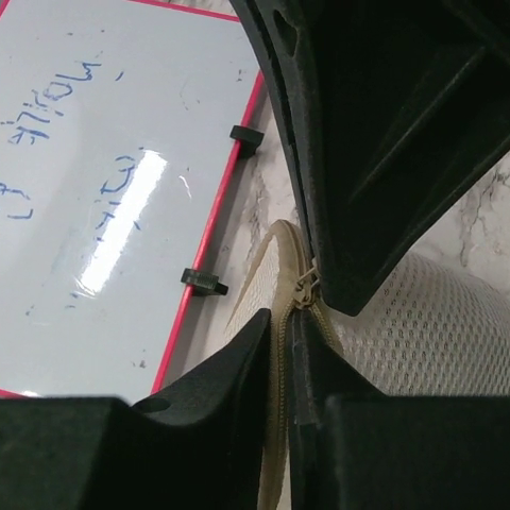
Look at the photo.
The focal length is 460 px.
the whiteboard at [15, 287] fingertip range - 347 millimeters
